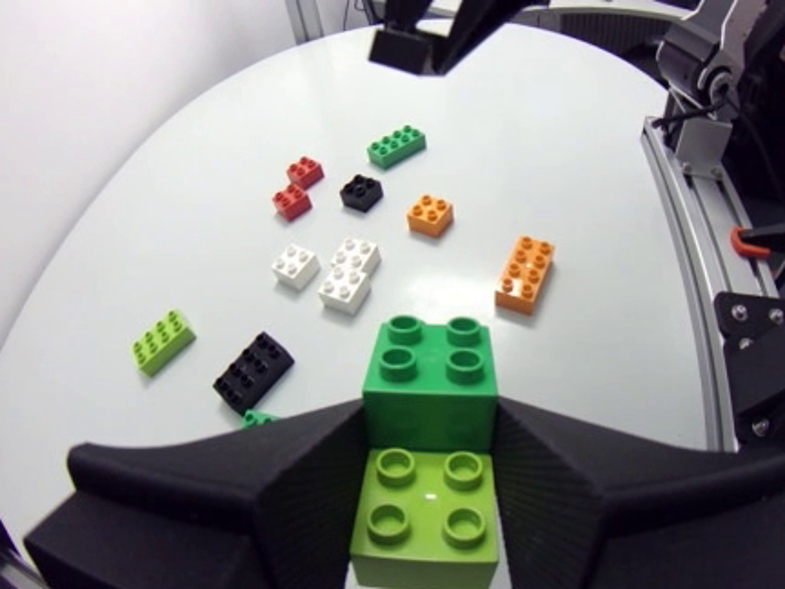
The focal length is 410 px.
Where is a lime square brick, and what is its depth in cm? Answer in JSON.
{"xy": [168, 337], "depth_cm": 32.1}
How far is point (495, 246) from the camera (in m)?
0.365
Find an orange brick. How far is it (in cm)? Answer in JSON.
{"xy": [524, 273], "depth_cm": 32.1}
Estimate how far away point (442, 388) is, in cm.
9.3
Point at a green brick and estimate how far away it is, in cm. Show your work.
Pixel: (431, 384)
Edge pixels: (364, 382), (495, 386)
Size in the image = √((495 − 364)² + (386 − 382)²) = 131 px
True size ≈ 3.1 cm
Depth = focal length × true size / size in the image = 410 × 3.1 / 131 = 9.7 cm
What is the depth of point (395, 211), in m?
0.407
